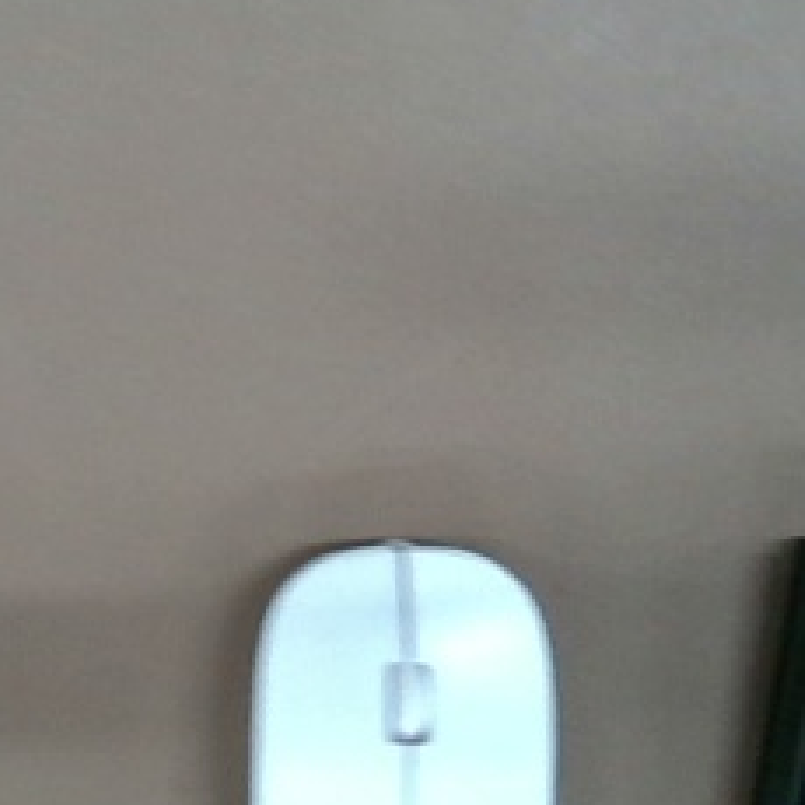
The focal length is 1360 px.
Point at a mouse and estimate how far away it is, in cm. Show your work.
Location: (400, 691)
Endpoints: (253, 796), (554, 796)
Span in the image = 554 - 253 = 301 px
True span ~ 5.6 cm
Depth = focal length * true span / span in the image = 1360 * 5.6 / 301 = 25.3 cm
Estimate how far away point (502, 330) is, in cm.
25.9
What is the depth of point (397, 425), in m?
0.262
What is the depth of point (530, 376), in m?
0.261
